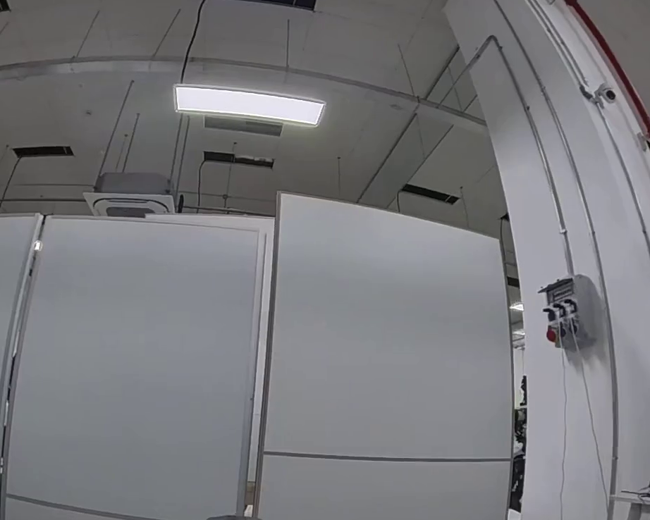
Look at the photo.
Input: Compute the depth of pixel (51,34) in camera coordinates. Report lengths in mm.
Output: Roughly 3985 mm.
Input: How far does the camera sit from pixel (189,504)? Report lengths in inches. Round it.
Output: Roughly 49 in from the viewpoint.
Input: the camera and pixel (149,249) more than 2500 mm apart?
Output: no
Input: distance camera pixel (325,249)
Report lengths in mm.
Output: Estimated at 1793 mm.
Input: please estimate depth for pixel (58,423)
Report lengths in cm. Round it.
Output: Estimated at 123 cm.
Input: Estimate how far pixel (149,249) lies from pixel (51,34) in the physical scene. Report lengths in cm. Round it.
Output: It's about 467 cm.
